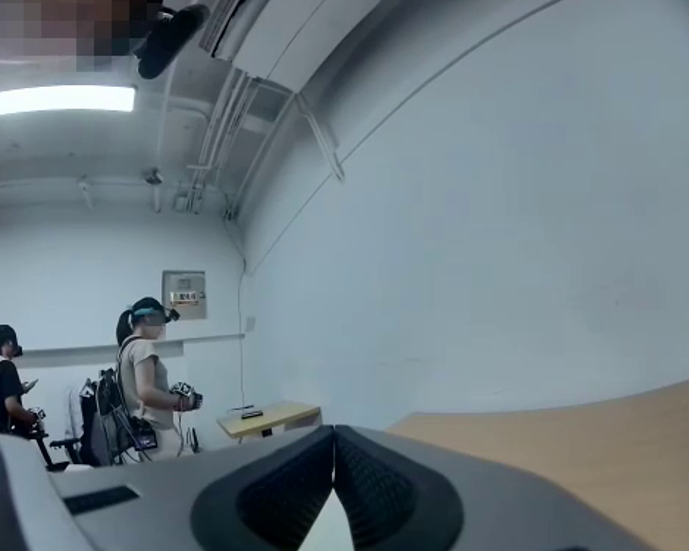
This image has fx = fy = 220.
> I'd like to know the distance between the surface at (260, 243) and the surface at (249, 193). Round it. Reply in plain English.
Measured in 3D, the distance from the surface at (260, 243) to the surface at (249, 193) is 0.7 metres.
> Camera distance of the small table? Round it. Reply in plain English. (Use 'NOT_FOUND' if it's out of view.)
The estimated depth of the small table from the camera is 1.3 metres.
> From the camera's point of view, which is nearer: the surface at (345, 353) or the surface at (379, 422)? Reply in plain English.
Looking at the surface at (345, 353) and the surface at (379, 422), the camera sits closer to the surface at (379, 422).
